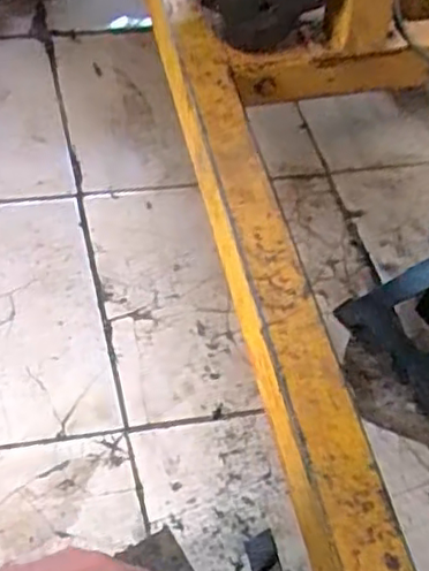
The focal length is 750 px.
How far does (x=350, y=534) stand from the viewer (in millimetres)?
667

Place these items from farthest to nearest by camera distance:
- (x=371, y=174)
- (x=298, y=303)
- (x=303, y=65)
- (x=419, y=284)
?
(x=371, y=174) > (x=303, y=65) > (x=419, y=284) > (x=298, y=303)

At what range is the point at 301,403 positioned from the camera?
2.417ft

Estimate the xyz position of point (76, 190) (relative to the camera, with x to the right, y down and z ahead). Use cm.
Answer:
(-19.9, -13.6, 107.4)

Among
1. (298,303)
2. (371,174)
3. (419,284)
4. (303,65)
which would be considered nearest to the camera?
(298,303)

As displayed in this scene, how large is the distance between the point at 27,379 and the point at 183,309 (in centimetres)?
22.7

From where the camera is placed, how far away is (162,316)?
3.199 feet

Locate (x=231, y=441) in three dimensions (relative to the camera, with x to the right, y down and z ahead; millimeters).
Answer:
(19, 186, 879)

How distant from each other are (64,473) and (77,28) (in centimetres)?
81.7

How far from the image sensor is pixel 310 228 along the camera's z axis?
1.09 metres

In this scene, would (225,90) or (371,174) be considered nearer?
(225,90)

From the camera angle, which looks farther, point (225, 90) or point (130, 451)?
point (225, 90)

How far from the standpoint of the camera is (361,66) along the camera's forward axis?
1057 mm

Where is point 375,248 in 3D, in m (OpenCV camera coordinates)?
(0.222, -0.051, 1.074)

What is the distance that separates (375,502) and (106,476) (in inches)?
11.91

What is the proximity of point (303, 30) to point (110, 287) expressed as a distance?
416 mm

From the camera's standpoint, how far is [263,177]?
2.950 feet

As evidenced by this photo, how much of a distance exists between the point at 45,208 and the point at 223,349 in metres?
0.33

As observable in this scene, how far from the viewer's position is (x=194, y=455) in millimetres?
860

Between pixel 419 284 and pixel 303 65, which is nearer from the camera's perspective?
pixel 419 284

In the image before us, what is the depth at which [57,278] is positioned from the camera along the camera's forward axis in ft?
3.20

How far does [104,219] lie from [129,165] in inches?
4.04

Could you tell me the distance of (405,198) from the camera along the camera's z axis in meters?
1.12
